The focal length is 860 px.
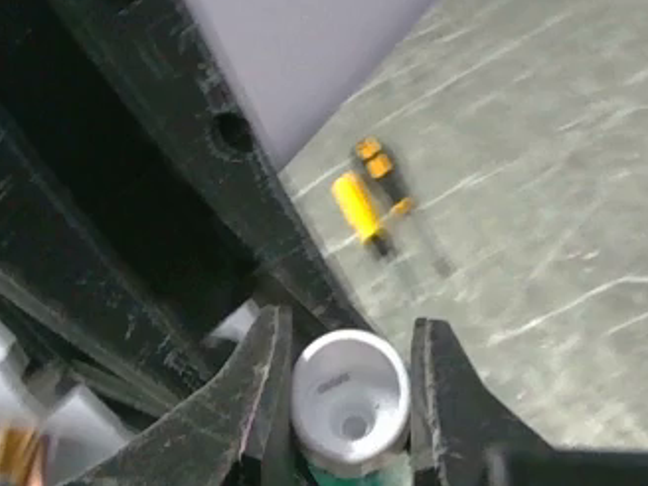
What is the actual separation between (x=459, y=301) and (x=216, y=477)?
0.55m

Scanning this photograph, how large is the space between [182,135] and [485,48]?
0.57 metres

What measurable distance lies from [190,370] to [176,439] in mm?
69

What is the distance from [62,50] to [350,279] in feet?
1.82

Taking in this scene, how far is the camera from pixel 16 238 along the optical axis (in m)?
0.15

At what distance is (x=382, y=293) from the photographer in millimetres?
675

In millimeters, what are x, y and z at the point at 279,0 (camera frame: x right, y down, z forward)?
(-37, -209, 741)

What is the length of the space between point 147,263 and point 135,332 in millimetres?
24

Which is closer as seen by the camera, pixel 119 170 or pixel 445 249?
pixel 119 170

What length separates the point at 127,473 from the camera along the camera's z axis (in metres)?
0.08

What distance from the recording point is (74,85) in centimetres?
16.4

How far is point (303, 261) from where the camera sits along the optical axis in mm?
165

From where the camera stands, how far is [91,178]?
171 millimetres

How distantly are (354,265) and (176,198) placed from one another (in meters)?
0.54

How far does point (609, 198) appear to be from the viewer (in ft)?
1.83

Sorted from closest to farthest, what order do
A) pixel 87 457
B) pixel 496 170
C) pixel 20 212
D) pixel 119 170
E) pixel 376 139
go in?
pixel 20 212, pixel 119 170, pixel 496 170, pixel 376 139, pixel 87 457

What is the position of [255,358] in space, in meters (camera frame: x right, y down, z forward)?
(-0.009, 0.015, 0.117)

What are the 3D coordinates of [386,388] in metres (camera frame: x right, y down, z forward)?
(0.010, 0.022, 0.128)

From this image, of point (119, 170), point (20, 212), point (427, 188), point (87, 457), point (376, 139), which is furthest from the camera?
point (87, 457)

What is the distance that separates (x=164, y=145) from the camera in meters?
0.16

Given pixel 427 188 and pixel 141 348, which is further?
pixel 427 188

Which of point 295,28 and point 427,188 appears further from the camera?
point 295,28

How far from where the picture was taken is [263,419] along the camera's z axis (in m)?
0.10
